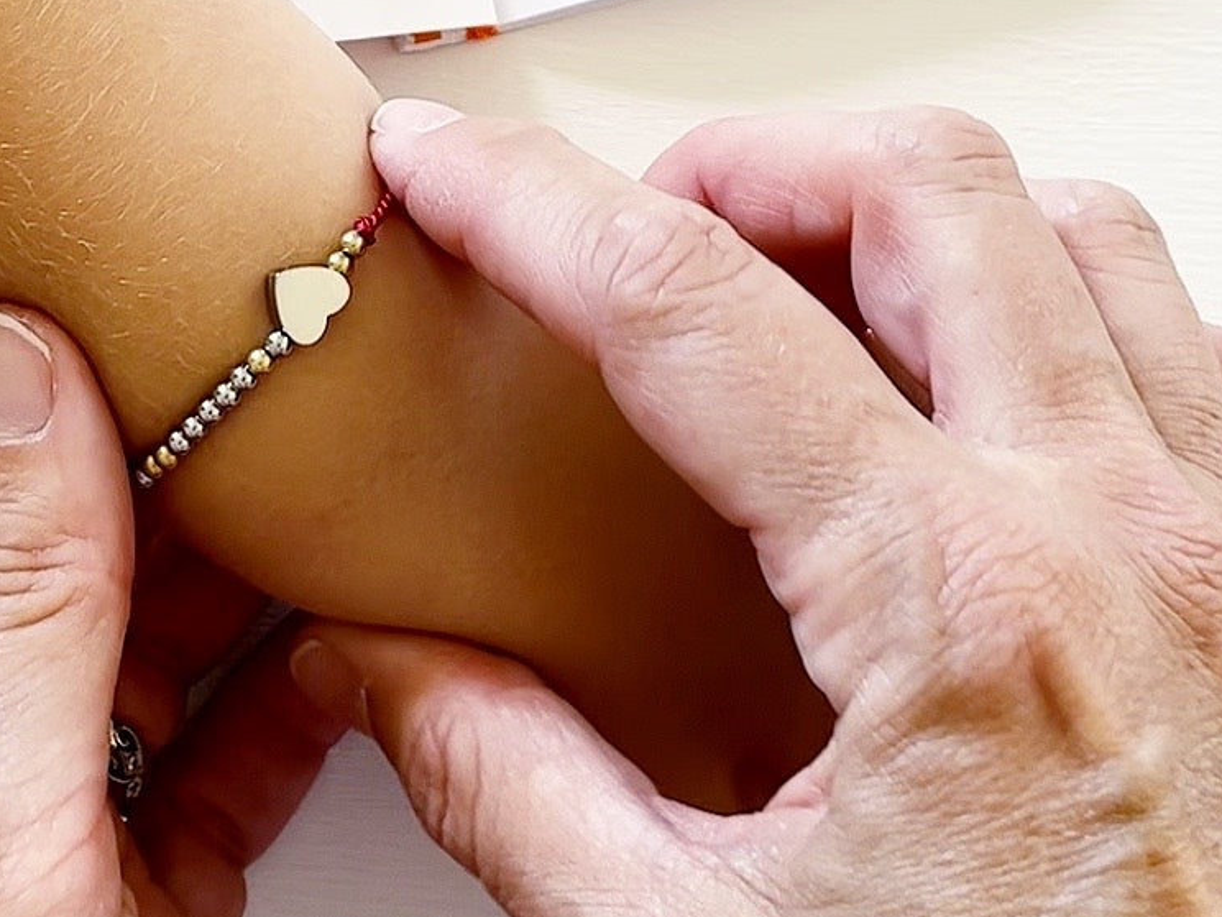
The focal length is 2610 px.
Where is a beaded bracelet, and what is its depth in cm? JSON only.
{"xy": [294, 331], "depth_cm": 28.1}
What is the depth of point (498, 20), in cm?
34.6
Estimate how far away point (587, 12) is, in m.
0.349
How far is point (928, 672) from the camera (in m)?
0.263
